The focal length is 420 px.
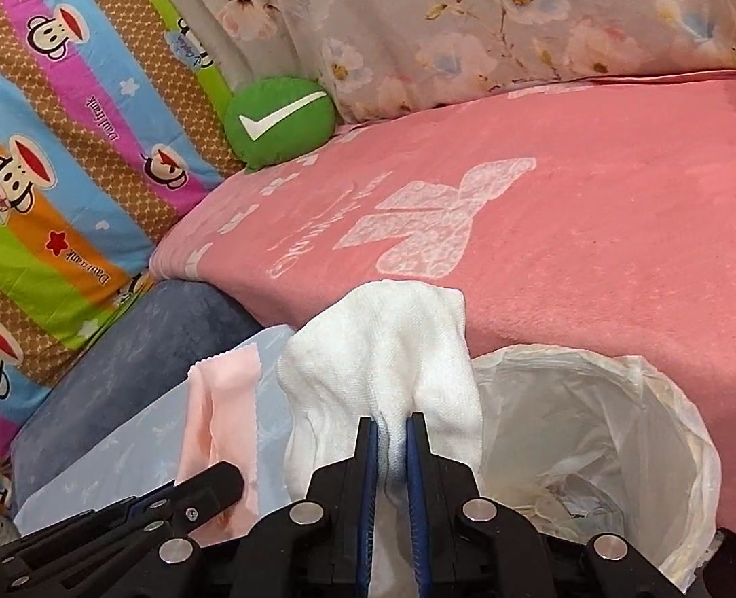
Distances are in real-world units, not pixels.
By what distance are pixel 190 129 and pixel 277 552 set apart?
1.331 m

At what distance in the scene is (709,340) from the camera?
0.229m

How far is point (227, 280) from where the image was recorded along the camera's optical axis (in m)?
0.767

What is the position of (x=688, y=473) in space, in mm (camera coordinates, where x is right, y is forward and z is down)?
(212, 201, 112)

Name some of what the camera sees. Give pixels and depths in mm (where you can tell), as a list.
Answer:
- striped monkey-print sheet (16, 160)
- white glove (390, 342): 135 mm
- white plastic bag (601, 417): 317 mm

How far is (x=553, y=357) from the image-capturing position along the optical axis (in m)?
0.316

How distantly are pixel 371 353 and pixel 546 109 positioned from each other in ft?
2.392

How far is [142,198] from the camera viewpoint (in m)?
1.059

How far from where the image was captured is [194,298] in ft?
2.878

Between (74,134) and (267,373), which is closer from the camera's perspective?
(267,373)

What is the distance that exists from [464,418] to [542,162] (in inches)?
19.95

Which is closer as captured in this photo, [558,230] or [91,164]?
[558,230]

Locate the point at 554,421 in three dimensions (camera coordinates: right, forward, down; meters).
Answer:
(0.176, 0.360, 0.115)

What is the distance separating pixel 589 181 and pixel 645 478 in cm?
33.9

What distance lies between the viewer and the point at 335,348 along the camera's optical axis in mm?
136

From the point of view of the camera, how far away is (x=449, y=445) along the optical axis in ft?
0.394

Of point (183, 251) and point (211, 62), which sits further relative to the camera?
point (211, 62)

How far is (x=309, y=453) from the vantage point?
0.124m
